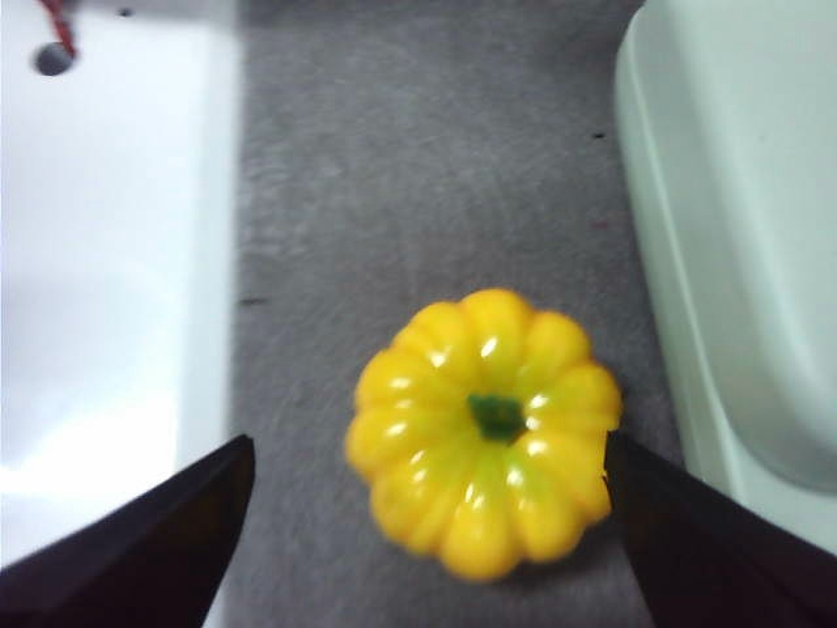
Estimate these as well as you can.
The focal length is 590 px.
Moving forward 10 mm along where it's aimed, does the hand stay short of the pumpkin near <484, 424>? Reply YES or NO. YES
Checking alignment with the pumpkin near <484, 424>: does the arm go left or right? Right!
